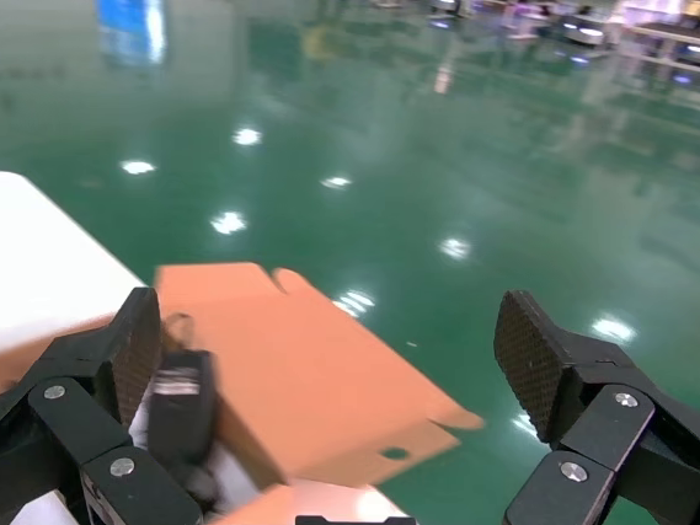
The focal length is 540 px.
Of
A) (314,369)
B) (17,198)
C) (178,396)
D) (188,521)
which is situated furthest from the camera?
(17,198)

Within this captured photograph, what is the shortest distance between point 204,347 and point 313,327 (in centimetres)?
12.9

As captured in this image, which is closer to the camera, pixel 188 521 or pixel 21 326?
pixel 188 521

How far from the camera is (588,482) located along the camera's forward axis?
3.19 inches

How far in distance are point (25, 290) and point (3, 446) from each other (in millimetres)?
563

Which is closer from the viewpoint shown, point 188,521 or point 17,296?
point 188,521

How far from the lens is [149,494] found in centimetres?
7.3

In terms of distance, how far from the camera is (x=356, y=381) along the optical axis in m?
0.496

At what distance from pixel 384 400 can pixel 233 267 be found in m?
0.225

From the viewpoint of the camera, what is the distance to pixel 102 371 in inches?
4.11

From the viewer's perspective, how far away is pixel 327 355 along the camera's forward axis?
1.704 feet

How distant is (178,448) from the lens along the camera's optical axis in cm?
37.4

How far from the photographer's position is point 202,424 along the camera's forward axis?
1.269 feet

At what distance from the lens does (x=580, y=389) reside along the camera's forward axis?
0.373ft

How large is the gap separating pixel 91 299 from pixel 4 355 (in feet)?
0.541

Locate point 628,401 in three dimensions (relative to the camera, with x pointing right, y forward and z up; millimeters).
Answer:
(51, 103, -26)

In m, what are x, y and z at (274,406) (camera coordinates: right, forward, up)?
(-0.061, 0.426, -0.116)

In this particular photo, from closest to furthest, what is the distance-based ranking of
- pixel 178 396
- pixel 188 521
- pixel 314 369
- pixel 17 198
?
pixel 188 521, pixel 178 396, pixel 314 369, pixel 17 198

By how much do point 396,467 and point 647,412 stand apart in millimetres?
308

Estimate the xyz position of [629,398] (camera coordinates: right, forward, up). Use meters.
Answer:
(0.052, 0.104, -0.026)

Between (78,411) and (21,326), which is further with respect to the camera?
(21,326)

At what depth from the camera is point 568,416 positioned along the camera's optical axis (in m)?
0.118

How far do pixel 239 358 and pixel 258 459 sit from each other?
10.4cm
